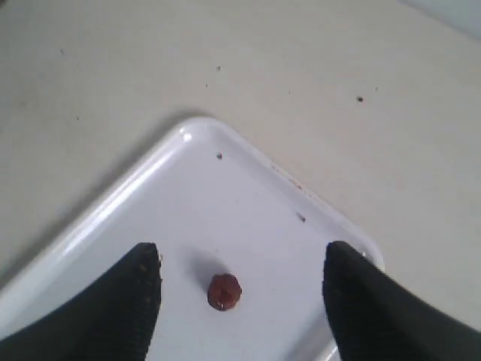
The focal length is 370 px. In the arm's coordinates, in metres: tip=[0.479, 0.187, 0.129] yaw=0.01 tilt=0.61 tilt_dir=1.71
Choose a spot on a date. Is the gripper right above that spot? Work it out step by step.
Date: at (225, 292)
Going straight down, the gripper lands at: (254, 264)
Gap right in the image ≈ -0.019 m
Gap up in the image ≈ -0.017 m
Image right, in the arm's axes = (cos(yaw), sin(yaw)) = (cos(0.01), sin(0.01)) = (1.000, 0.010)
Image up, in the arm's axes = (-sin(yaw), cos(yaw)) = (-0.010, 1.000)
Move = gap right × image right + gap up × image up = -0.019 × (1.000, 0.010) + (-0.017) × (-0.010, 1.000) = (-0.019, -0.017) m
New position = tip + move = (0.479, 0.187) + (-0.019, -0.017) = (0.460, 0.170) m
Length of the move = √((-0.019)² + (-0.017)²) = 0.025 m
Lined up (within 0.02 m)? 0.025 ≥ 0.02, so no
